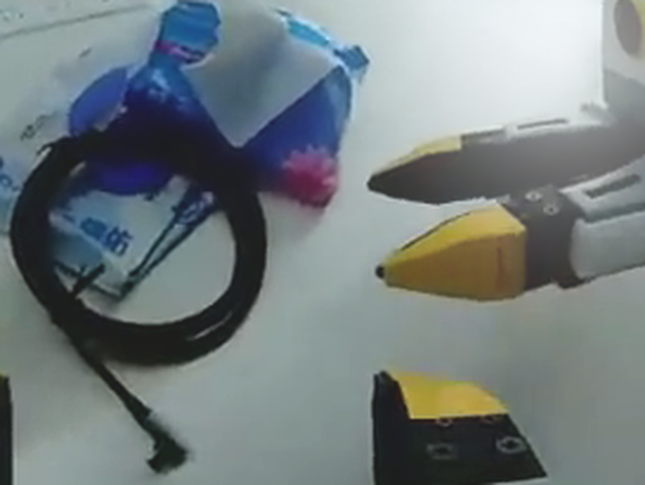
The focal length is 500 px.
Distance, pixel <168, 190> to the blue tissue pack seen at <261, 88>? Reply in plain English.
approx 0.075 m
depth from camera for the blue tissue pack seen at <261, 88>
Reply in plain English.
Somewhere near 0.262 m.
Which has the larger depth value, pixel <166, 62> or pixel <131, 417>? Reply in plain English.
It would be pixel <166, 62>.
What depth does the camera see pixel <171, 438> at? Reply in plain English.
The camera is 0.192 m from pixel <171, 438>.
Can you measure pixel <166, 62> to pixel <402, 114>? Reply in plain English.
Close to 0.212 m.
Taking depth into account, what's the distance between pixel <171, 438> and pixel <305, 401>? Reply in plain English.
It comes to 0.066 m.
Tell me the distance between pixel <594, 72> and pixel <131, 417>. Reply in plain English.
About 0.752 m apart.
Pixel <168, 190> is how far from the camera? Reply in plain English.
0.259 m or so.
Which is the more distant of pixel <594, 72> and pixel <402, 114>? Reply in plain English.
Pixel <594, 72> is more distant.
